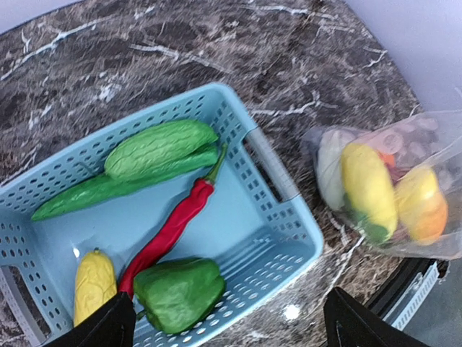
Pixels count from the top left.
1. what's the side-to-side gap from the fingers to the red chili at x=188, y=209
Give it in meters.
About 0.043 m to the left.
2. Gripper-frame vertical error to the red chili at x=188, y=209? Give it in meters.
In the gripper's frame, the vertical correction needed to align with the red chili at x=188, y=209 is 0.059 m down.
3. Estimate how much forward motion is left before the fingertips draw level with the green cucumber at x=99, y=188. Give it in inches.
The green cucumber at x=99, y=188: 6.1 in.
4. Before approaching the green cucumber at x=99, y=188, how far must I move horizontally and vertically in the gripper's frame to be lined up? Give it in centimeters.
In the gripper frame, pointing the fingers straight at the green cucumber at x=99, y=188 calls for a shift of 13.9 cm to the left and 2.7 cm down.
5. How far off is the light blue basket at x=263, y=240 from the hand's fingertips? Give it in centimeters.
Around 21.5 cm, I'd say.
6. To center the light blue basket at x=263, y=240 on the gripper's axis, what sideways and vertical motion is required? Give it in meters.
It's 0.045 m to the right and 0.110 m down in the gripper's frame.
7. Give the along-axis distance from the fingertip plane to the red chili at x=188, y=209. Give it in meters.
About 0.170 m.
